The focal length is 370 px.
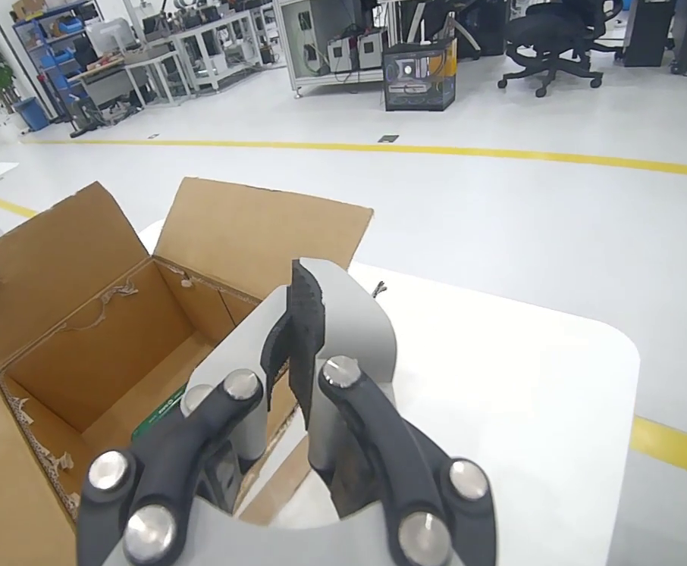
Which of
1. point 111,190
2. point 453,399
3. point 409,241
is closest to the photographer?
point 453,399

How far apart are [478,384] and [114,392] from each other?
48.2 cm

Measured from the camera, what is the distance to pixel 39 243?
1.195 feet

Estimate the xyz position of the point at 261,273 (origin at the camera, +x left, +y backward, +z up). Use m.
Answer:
(0.089, -0.379, 0.009)

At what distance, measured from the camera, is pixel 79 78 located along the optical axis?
4184mm

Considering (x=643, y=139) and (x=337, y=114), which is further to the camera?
(x=337, y=114)

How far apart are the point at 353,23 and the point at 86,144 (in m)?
3.304

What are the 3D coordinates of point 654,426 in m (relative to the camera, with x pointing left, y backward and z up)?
(-0.796, -0.966, -0.367)

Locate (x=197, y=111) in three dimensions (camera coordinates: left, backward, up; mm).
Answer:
(1671, -3958, 1947)

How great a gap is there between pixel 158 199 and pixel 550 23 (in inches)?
115.40

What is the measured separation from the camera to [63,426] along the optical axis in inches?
15.52

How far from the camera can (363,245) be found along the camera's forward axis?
5.548 ft

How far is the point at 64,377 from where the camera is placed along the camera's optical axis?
0.409m

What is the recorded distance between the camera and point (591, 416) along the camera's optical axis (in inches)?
15.50

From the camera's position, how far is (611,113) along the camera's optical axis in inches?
89.16

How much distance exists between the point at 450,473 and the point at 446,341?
0.434 m

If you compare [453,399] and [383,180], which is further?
[383,180]

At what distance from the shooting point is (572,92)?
257.9 centimetres

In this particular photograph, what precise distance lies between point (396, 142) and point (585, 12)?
1.481 meters

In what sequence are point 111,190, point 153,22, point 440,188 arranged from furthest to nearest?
point 153,22, point 111,190, point 440,188

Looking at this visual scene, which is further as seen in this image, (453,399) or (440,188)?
(440,188)

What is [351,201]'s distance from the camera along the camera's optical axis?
199.3 cm

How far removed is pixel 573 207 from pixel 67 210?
1847 millimetres
